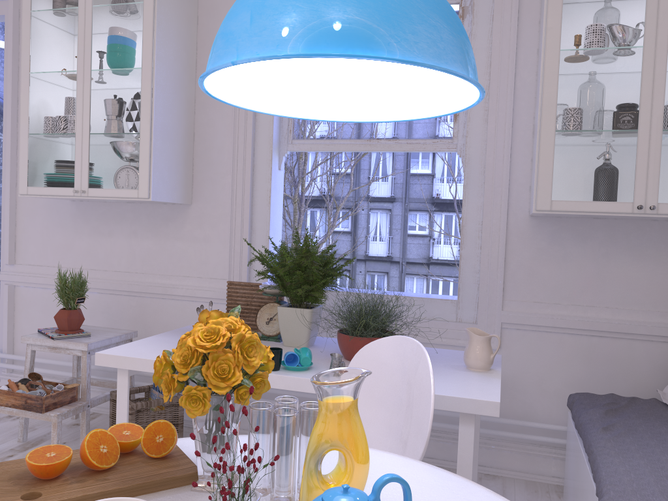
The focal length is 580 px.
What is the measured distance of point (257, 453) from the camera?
1.05m

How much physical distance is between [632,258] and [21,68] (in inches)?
126

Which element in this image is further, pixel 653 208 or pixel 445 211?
pixel 445 211

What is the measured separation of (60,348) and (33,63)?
1498 mm

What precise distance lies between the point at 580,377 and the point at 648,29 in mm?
1516

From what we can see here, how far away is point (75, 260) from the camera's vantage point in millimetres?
3480

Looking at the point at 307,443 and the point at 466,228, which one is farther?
the point at 466,228

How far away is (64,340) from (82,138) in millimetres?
1023

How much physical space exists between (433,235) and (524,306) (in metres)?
3.47

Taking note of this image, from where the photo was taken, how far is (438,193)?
616cm

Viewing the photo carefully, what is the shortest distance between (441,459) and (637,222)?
4.73 feet

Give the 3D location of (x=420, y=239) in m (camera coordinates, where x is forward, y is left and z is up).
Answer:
(6.22, -0.93, 0.12)

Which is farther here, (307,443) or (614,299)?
(614,299)

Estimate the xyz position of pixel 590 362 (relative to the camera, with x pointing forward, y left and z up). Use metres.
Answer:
(2.68, -1.19, -0.52)

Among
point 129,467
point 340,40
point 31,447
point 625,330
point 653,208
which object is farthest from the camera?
point 31,447

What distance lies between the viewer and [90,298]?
3457 millimetres

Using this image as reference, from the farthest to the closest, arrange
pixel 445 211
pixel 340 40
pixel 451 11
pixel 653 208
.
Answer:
1. pixel 445 211
2. pixel 653 208
3. pixel 451 11
4. pixel 340 40

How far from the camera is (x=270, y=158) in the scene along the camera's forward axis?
3.14 m

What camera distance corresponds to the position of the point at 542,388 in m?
2.74

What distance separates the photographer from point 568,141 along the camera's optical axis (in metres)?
2.31

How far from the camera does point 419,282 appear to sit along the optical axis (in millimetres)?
6240

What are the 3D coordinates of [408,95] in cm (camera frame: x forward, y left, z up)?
(138, -18, 37)

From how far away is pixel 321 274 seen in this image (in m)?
2.52
